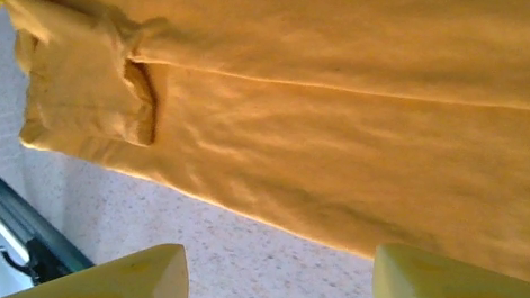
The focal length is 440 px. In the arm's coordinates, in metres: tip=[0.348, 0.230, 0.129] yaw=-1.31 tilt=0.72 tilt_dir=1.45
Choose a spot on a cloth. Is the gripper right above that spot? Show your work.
Cloth: pixel (355, 39)
Where the gripper would land: (456, 139)
Gap right in the picture ≈ -0.047 m
Gap up in the picture ≈ 0.040 m
Picture right, in the arm's axes = (cos(yaw), sin(yaw)) = (cos(-1.31), sin(-1.31)) = (0.258, -0.966)
Picture up, in the arm's axes = (-sin(yaw), cos(yaw)) = (0.966, 0.258)
Move = gap right * picture right + gap up * picture up = -0.047 * (0.258, -0.966) + 0.040 * (0.966, 0.258) = (0.027, 0.056) m
Goal = tip + move = (0.348, 0.230) + (0.027, 0.056) = (0.375, 0.286) m
Distance to move = sqrt(0.027^2 + 0.056^2) = 0.062 m
Lined up (within 0.02 m)? 0.062 >= 0.02, so no
